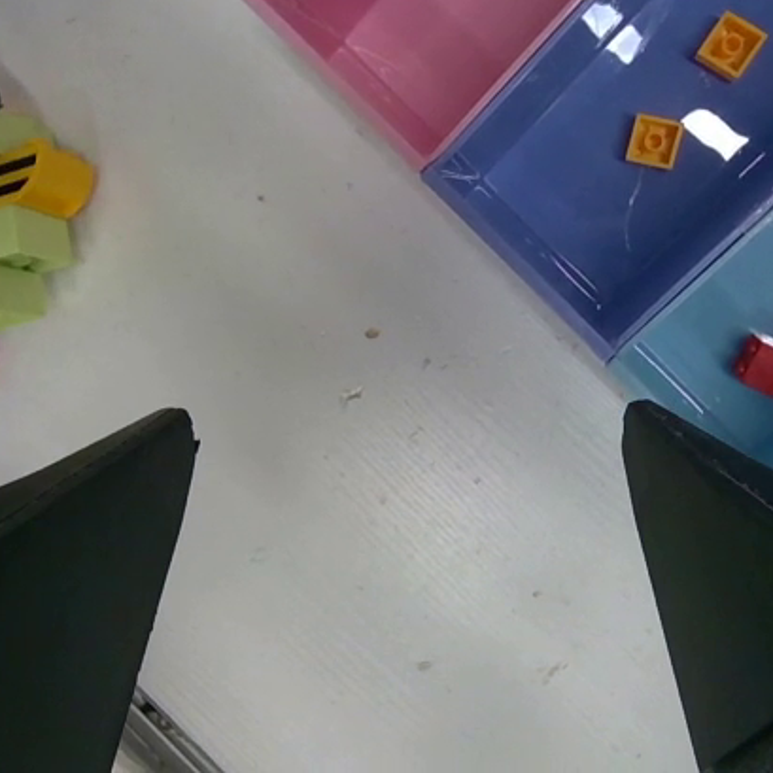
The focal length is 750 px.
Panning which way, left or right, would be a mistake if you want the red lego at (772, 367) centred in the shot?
left

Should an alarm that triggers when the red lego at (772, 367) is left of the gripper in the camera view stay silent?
yes

